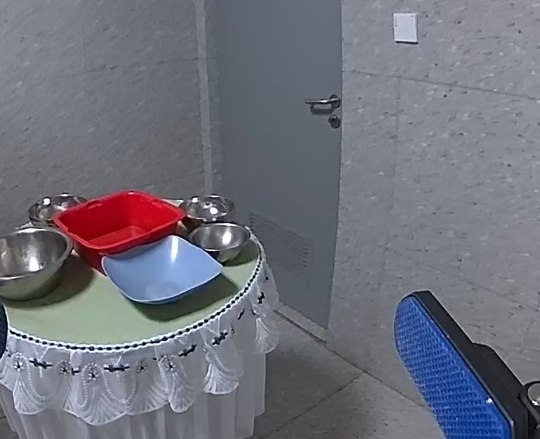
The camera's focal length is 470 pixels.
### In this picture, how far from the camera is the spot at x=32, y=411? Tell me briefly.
1.9ft.

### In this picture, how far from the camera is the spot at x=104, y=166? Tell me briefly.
6.5ft.

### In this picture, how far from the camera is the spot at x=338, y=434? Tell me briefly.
4.7ft.

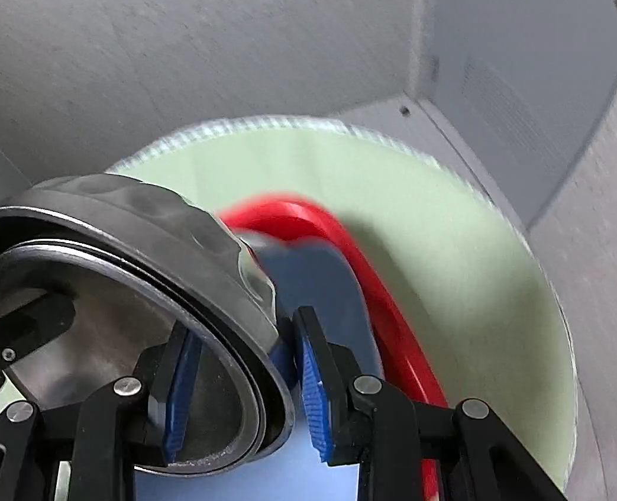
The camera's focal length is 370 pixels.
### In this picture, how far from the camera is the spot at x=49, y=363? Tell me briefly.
0.4ft.

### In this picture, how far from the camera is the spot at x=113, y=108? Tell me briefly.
3.7ft.

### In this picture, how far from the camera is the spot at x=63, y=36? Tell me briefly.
2.6ft.

